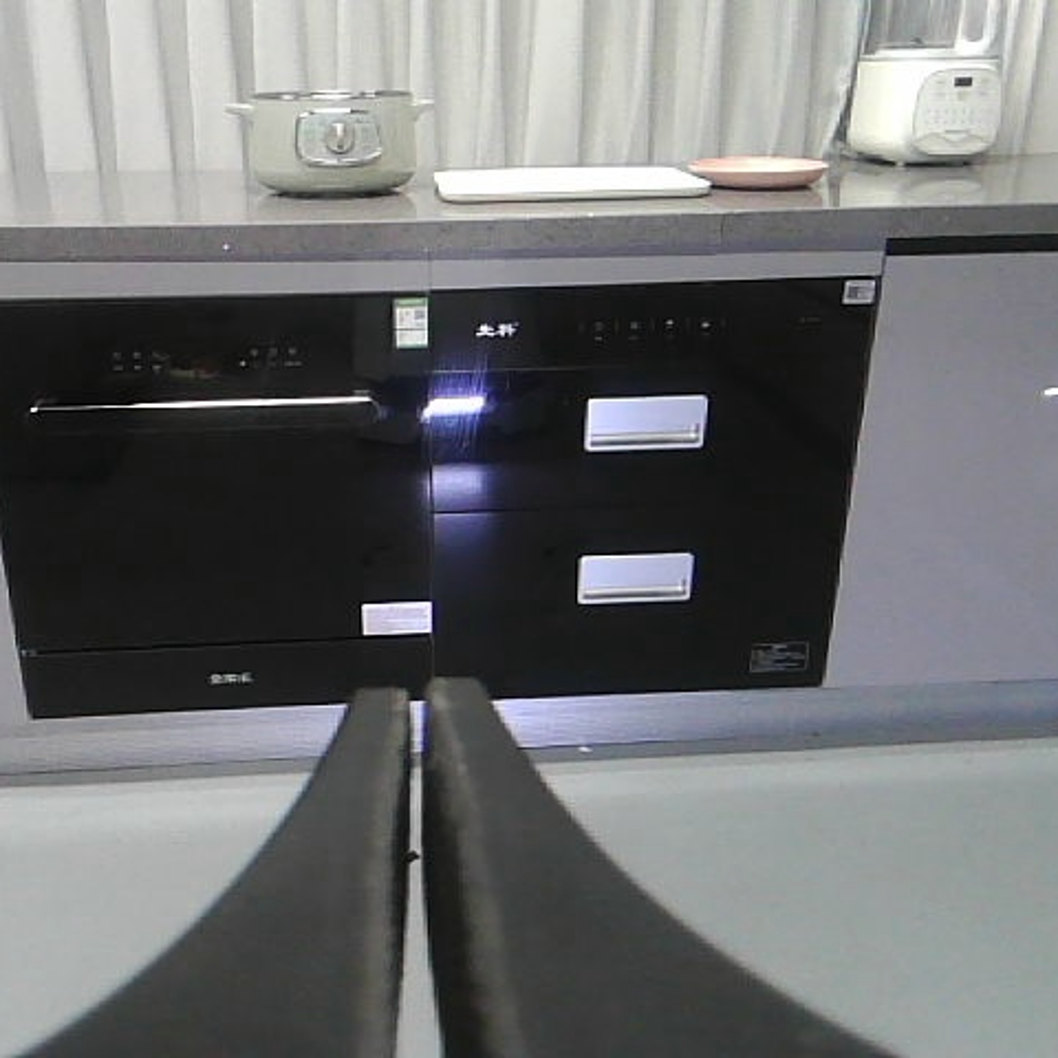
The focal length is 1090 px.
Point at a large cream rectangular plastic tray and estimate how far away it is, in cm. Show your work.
Pixel: (538, 181)
Endpoints: (437, 186), (702, 179)
Size in the image = √((702 − 437)² + (186 − 179)²) = 265 px
True size ≈ 37.4 cm
Distance from the camera = focal length × true size ÷ size in the image = 1090 × 37.4 ÷ 265 = 153.8 cm
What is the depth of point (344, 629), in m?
1.572
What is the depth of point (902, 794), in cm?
156.6
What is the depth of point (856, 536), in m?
1.548
